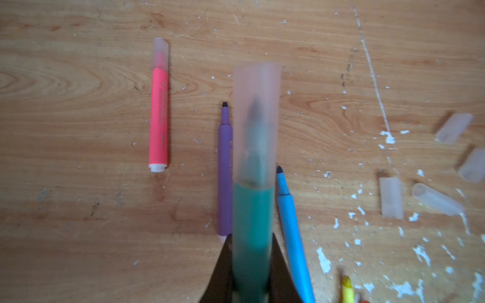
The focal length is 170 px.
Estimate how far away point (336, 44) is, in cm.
21.3
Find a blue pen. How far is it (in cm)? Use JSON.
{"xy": [291, 230], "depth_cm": 14.9}
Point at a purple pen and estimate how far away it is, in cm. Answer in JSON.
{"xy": [225, 170], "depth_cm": 15.9}
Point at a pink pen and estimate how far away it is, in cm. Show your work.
Pixel: (158, 118)
Endpoints: (159, 38), (159, 172)
Apparent size = 172 − 38 = 134 px
Actual size ≈ 13.8 cm
Distance = focal length × actual size / apparent size = 170 × 13.8 / 134 = 17.5 cm
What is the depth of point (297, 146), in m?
0.18
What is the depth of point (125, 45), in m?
0.20
